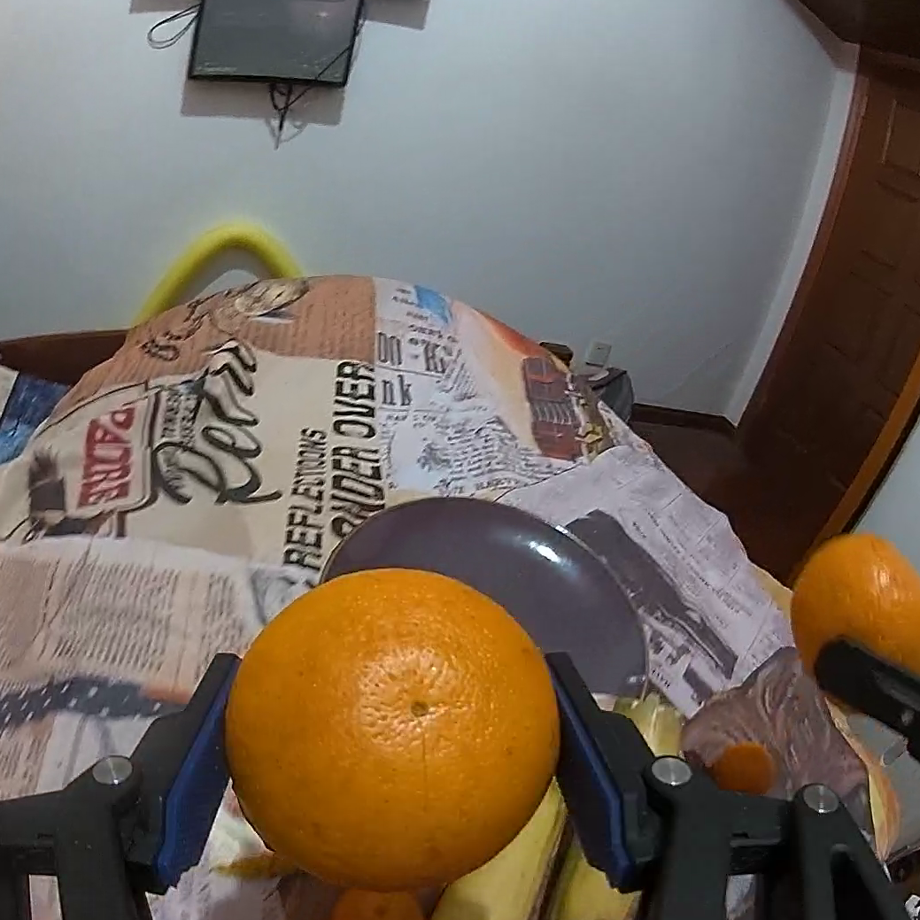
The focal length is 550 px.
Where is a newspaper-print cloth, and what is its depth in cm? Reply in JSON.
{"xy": [61, 594], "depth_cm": 25.9}
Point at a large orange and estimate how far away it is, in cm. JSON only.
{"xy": [390, 714], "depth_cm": 8.0}
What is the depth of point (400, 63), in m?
1.036
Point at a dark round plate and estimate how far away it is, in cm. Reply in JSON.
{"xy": [562, 594], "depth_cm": 33.2}
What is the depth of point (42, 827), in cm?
5.9
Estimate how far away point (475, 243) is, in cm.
144.9
